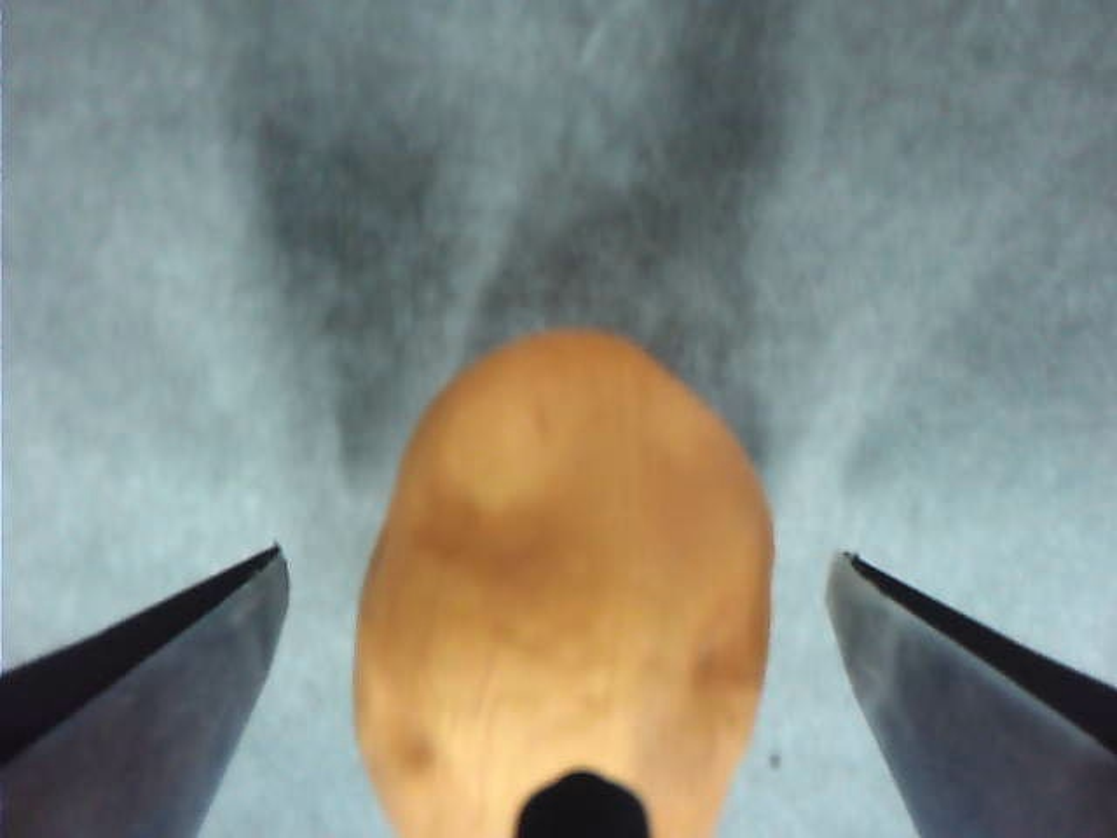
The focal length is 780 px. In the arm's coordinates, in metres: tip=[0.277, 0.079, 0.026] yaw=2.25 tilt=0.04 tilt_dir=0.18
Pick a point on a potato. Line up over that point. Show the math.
Potato: at (564, 585)
Going straight down, the gripper lands at: (571, 568)
Error right in the picture: about -0.001 m
Error up in the picture: about 0.021 m, ignoring height (the point only appears below the landing spot because of the viewpoint)
Picture right, in the arm's axes = (cos(yaw), sin(yaw)) = (cos(2.25), sin(2.25)) = (-0.628, 0.778)
Picture up, in the arm's axes = (-sin(yaw), cos(yaw)) = (-0.778, -0.628)
Move = error right * picture right + error up * picture up = -0.001 * (-0.628, 0.778) + 0.021 * (-0.778, -0.628) = (-0.016, -0.014) m
New position = tip + move = (0.277, 0.079) + (-0.016, -0.014) = (0.261, 0.065) m
Distance to move = sqrt((-0.016)^2 + (-0.014)^2) = 0.021 m
Lined up before moving (within 0.02 m)? 0.021 >= 0.02, so no
